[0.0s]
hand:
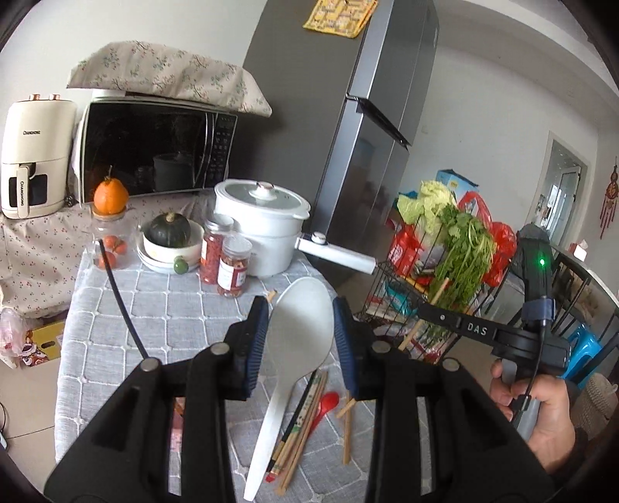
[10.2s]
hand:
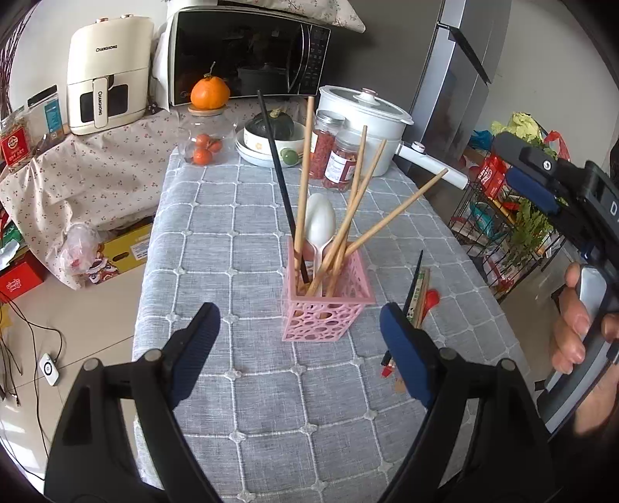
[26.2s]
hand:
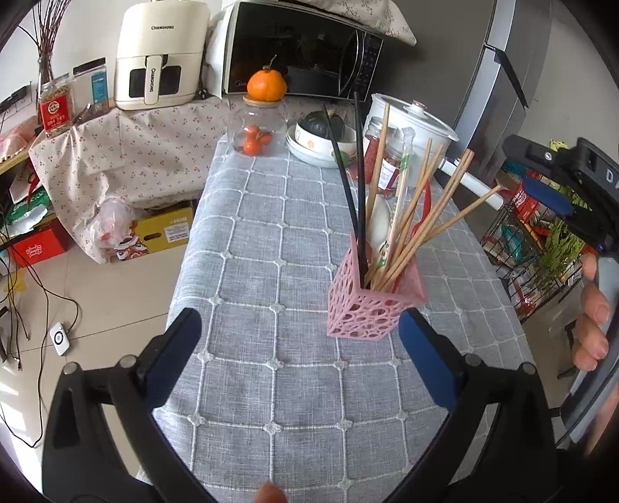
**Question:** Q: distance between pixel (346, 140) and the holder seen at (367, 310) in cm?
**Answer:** 41.3

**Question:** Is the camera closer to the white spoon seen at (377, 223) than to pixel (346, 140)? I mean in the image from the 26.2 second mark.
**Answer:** Yes.

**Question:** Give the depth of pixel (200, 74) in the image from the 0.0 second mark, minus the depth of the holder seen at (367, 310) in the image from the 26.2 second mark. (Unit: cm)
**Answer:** 23.8

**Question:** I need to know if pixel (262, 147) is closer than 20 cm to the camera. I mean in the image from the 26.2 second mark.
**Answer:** No.

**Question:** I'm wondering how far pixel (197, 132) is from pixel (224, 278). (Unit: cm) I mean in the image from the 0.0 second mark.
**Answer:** 40.3

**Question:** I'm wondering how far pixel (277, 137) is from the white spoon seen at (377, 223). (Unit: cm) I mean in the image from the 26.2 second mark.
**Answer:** 40.5

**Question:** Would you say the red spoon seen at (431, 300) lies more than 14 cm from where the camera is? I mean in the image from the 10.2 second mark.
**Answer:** Yes.

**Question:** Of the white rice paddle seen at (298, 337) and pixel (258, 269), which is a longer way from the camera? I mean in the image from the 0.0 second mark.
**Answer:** pixel (258, 269)

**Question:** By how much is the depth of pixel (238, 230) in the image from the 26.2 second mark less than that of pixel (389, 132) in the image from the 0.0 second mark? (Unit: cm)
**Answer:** 49.6

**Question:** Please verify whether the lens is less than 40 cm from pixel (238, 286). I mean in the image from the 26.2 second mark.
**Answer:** Yes.

